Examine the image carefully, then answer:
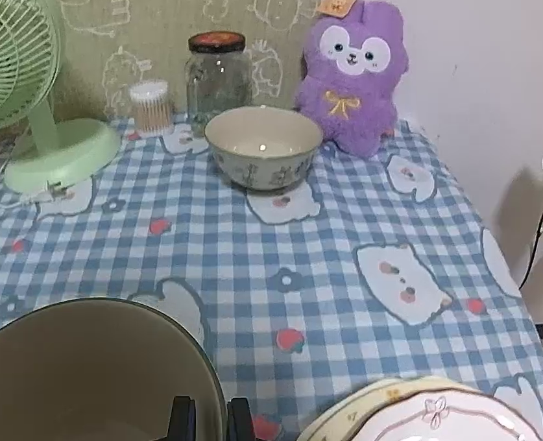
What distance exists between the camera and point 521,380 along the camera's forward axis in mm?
289

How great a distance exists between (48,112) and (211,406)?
48.7 cm

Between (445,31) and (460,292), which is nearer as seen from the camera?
(460,292)

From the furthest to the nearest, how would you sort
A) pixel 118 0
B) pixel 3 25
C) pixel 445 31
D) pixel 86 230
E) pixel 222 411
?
pixel 445 31
pixel 118 0
pixel 86 230
pixel 3 25
pixel 222 411

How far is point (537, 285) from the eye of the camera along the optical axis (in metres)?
0.997

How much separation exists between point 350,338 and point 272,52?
1.393 ft

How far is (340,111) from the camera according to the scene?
501mm

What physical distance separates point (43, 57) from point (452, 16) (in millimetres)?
557

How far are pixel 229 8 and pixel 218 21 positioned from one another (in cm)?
2.5

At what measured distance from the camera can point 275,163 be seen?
1.275 ft

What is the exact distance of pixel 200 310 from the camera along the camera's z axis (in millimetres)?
326

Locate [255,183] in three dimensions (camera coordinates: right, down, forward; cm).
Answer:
(-1.5, -3.9, 41.4)

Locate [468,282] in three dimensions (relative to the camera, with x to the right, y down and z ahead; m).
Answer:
(0.205, 0.053, 0.375)

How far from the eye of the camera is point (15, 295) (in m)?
0.325

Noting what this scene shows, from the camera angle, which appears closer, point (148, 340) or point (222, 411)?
point (222, 411)

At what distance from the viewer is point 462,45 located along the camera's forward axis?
1.812ft

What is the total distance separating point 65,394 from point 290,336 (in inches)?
7.99

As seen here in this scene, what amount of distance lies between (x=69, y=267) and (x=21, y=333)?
0.238 m

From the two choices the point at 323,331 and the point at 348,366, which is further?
the point at 323,331

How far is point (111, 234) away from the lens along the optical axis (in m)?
0.393

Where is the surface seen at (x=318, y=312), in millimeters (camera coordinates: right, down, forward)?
(41, 76, 333)

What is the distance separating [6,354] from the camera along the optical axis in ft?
0.431

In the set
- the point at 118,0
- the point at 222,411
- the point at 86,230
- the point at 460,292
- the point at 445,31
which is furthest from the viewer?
the point at 445,31
